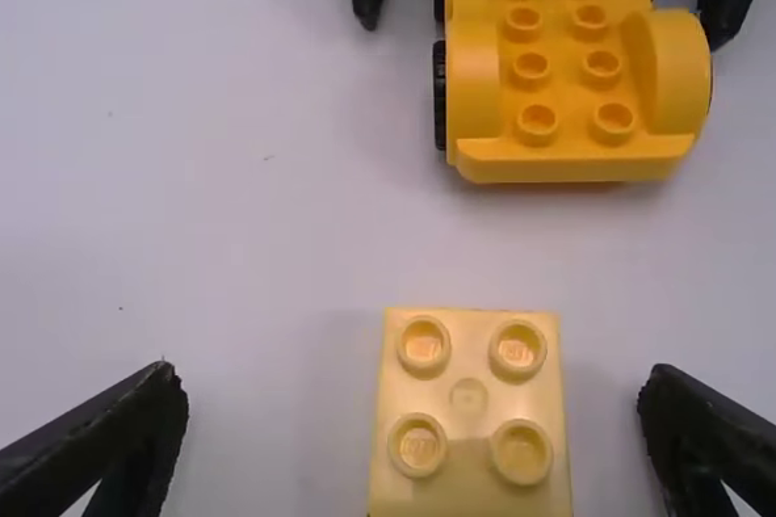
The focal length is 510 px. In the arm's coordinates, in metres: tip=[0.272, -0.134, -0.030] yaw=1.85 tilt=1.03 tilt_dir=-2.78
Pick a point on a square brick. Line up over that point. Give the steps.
Square brick: at (470, 396)
Going straight down, the gripper lands at: (409, 392)
Error right in the picture ≈ 0.011 m
Error up in the picture ≈ -0.003 m
Picture right, in the arm's axes = (cos(yaw), sin(yaw)) = (cos(1.85), sin(1.85)) = (-0.276, 0.961)
Picture up, in the arm's axes = (-sin(yaw), cos(yaw)) = (-0.961, -0.276)
Move = error right × picture right + error up × picture up = 0.011 × (-0.276, 0.961) + (-0.003) × (-0.961, -0.276) = (0.000, 0.011) m
Goal = tip + move = (0.272, -0.134) + (0.000, 0.011) = (0.272, -0.123) m
Length of the move = √(0.000² + 0.011²) = 0.011 m
Lined up to begin with (within 0.02 m)? 0.011 < 0.02, so yes
